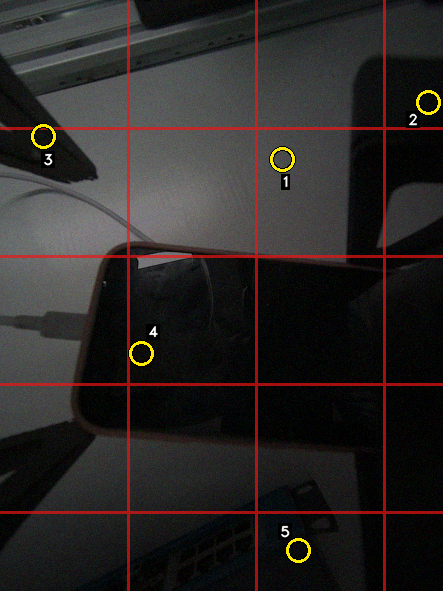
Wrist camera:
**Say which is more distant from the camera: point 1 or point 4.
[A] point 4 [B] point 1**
[B]

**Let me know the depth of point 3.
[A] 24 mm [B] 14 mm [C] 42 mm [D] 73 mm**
[D]

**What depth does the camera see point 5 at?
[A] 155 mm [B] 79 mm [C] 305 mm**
[A]

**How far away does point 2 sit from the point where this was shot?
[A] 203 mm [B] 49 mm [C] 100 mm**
[B]

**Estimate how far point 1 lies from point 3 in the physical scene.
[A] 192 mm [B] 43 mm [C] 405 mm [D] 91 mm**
[A]

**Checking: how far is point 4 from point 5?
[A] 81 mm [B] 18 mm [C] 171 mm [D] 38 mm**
[C]

